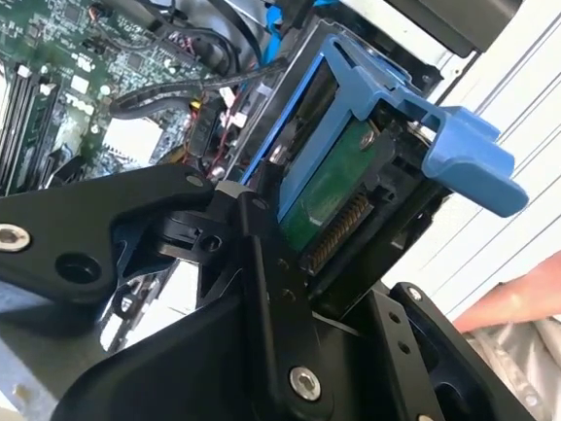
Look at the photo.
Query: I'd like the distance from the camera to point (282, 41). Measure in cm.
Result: Somewhere near 23.9 cm.
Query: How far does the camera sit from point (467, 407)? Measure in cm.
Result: Roughly 9.2 cm.
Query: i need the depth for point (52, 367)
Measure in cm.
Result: Looks like 6.1 cm.
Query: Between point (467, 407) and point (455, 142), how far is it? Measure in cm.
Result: The distance is about 6.4 cm.
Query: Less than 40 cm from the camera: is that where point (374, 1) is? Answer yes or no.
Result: yes
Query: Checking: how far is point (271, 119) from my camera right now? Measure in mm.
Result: Close to 227 mm.
